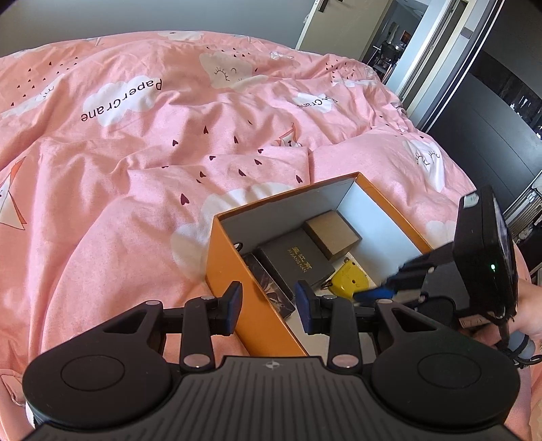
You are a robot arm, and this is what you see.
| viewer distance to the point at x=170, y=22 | 114 centimetres |
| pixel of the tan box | x=332, y=234 |
